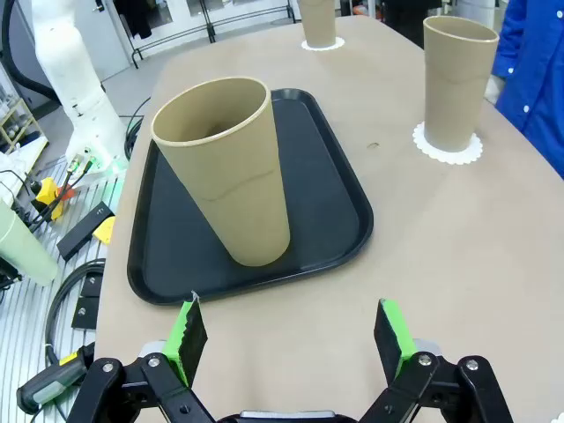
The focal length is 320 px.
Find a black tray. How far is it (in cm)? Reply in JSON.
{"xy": [179, 257], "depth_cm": 32.9}
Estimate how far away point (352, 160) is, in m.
0.383
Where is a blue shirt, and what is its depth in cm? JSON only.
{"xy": [530, 57], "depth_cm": 40.3}
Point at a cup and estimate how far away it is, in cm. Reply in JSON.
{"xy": [206, 158], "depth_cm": 18.8}
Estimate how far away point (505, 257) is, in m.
0.263
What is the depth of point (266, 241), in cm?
28.0
